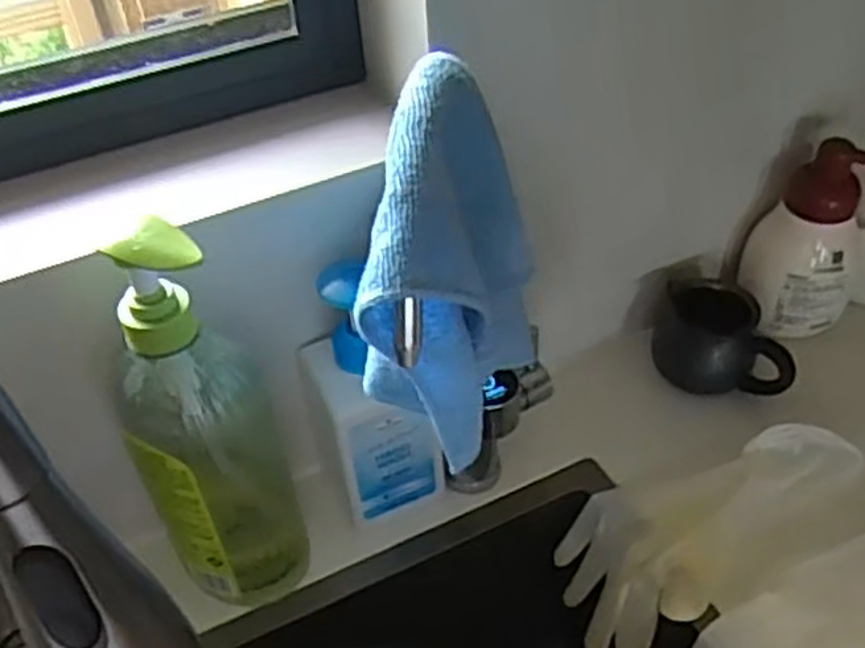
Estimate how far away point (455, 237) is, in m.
0.365
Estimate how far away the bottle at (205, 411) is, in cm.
50.0
